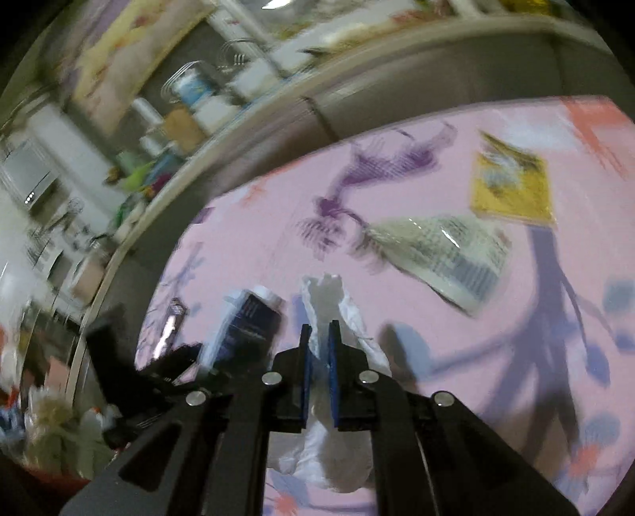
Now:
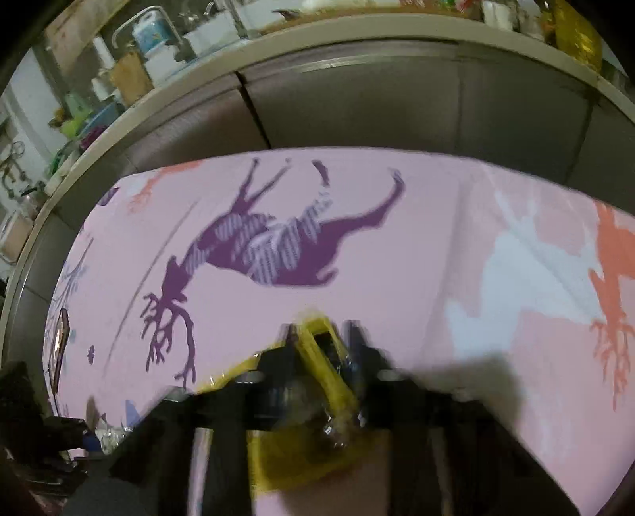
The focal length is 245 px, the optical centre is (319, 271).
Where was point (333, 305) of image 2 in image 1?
[444, 171]
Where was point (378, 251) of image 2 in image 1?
[453, 149]
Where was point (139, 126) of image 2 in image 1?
[227, 152]
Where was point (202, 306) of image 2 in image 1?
[363, 203]
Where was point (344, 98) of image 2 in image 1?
[389, 104]
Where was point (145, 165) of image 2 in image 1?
[234, 187]
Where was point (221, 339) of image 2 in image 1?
[386, 207]
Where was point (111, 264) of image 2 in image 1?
[242, 237]
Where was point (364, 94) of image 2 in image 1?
[401, 97]
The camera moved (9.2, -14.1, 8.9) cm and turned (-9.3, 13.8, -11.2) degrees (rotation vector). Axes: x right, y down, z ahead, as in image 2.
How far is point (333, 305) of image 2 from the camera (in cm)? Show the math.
In image 1: (444, 171)
Lens distortion: too large to triangulate
Depth by eye ≈ 14.0 cm
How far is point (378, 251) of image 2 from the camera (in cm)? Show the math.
In image 1: (453, 149)
Lens distortion: too large to triangulate
Depth by eye ≈ 15.0 cm
